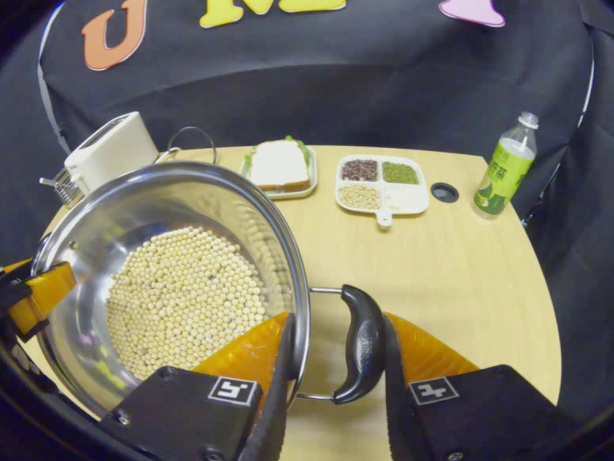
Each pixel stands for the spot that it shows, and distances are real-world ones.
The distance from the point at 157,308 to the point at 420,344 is 21.5 centimetres.
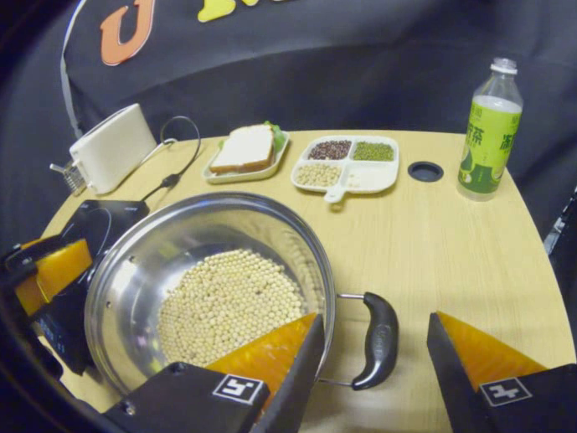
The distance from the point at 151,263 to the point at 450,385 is 32.4 centimetres.
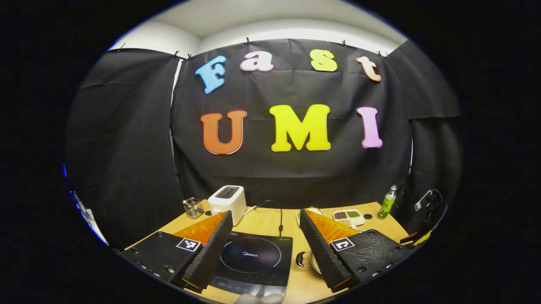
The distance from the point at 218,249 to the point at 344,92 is 90.8 centimetres.
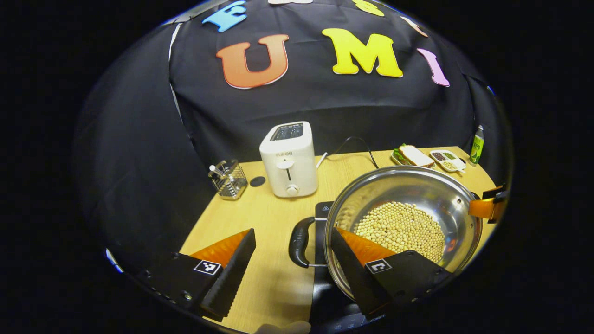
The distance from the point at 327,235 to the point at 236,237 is 9.4 centimetres.
